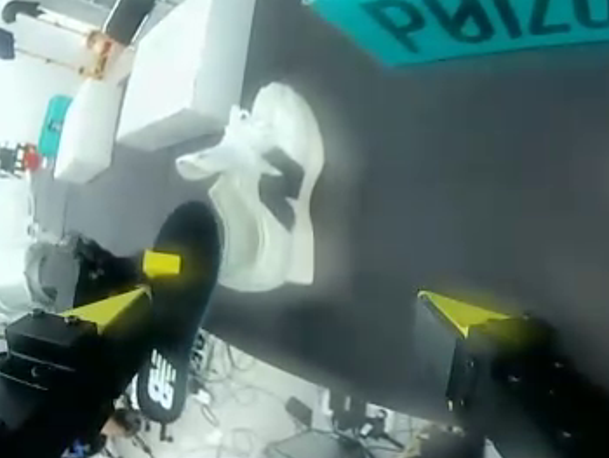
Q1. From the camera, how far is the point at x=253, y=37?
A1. Roughly 62.0 centimeters.

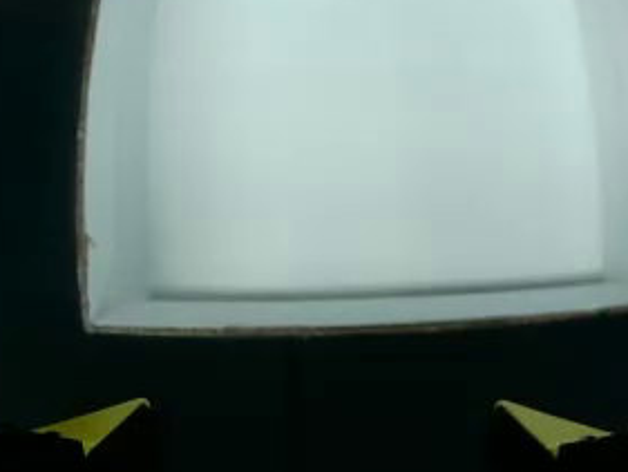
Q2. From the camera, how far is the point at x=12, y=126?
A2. Roughly 35.6 centimeters.

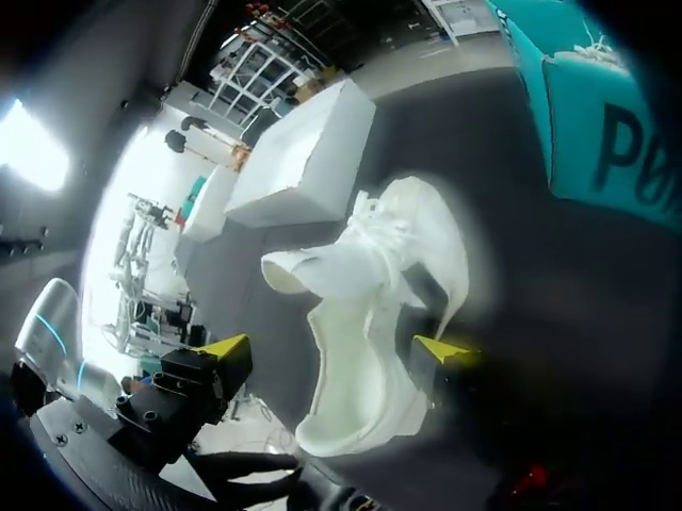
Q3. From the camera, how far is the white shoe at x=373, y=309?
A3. Roughly 14.3 centimeters.

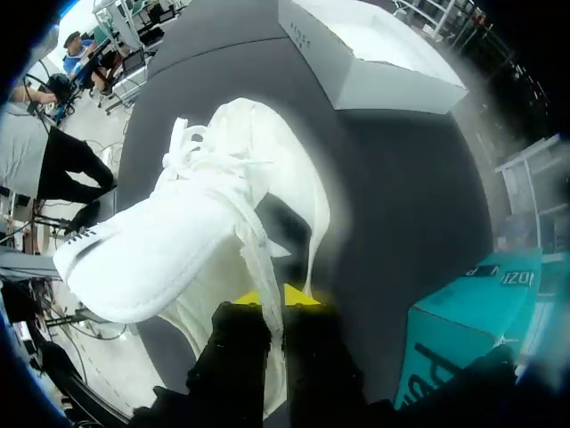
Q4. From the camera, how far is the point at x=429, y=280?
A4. Roughly 19.8 centimeters.

